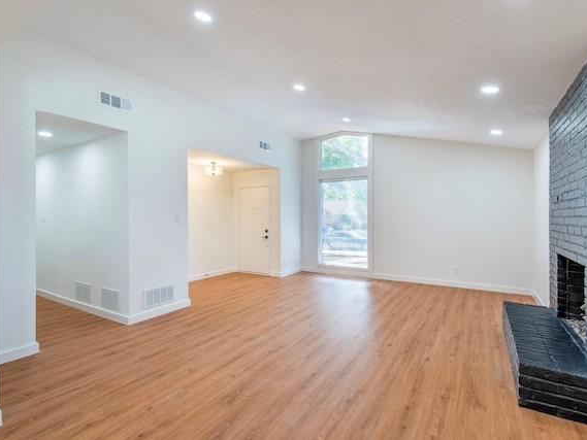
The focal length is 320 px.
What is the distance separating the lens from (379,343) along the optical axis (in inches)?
131

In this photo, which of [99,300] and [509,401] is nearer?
[509,401]

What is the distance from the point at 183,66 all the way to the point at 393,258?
5.17 m

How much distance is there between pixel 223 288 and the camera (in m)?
6.00

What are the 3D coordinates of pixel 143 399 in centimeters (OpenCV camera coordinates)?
(-110, 132, 235)

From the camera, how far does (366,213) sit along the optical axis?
6937 mm

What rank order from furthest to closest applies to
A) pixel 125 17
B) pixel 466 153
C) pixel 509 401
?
pixel 466 153, pixel 125 17, pixel 509 401

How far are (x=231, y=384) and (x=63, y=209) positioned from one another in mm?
4104

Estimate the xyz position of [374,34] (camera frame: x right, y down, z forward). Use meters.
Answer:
(0.64, -1.46, 2.47)

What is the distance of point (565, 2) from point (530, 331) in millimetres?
2584

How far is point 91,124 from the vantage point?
3688mm

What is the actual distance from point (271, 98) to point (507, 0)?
335 cm

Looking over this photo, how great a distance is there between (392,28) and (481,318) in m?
3.71

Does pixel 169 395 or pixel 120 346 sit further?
pixel 120 346

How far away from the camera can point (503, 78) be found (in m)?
2.76

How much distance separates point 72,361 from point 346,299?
3.63 meters

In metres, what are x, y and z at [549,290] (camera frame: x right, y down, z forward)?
(3.16, 0.86, 3.81)

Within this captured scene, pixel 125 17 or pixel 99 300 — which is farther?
pixel 99 300

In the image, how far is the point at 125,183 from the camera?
4.02 meters

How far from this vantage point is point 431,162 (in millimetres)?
6220

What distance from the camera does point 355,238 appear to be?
715 centimetres

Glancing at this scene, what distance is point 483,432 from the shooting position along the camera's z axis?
76.4 inches

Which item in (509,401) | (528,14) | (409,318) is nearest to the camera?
(528,14)
